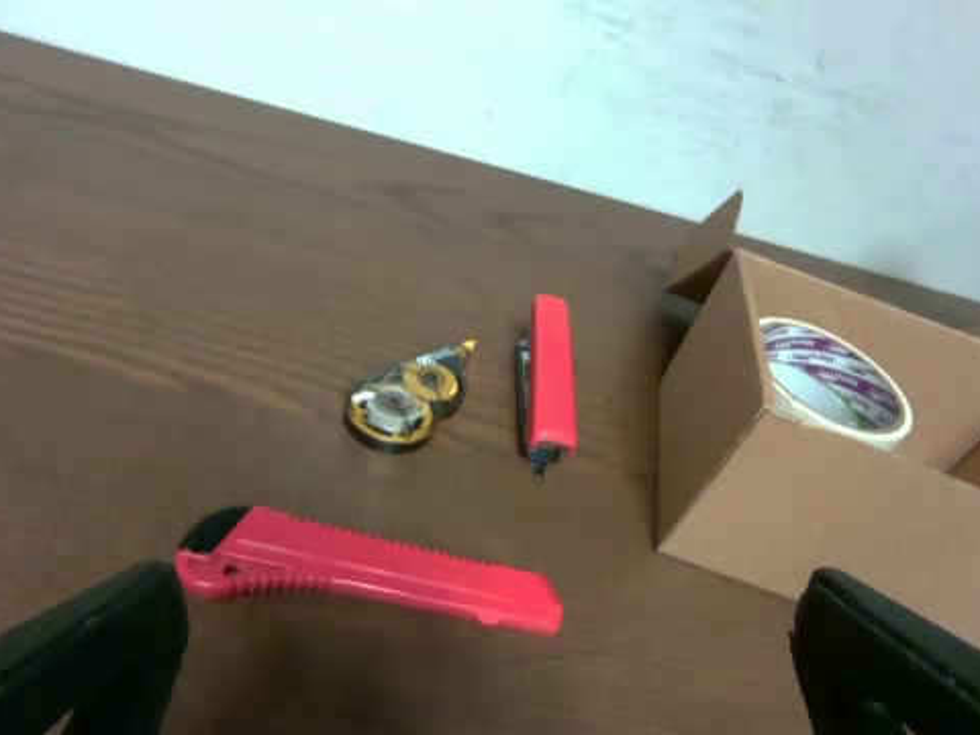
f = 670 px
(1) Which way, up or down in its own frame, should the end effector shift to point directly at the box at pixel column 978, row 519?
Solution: down
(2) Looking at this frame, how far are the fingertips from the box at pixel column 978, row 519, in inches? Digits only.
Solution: 9.5
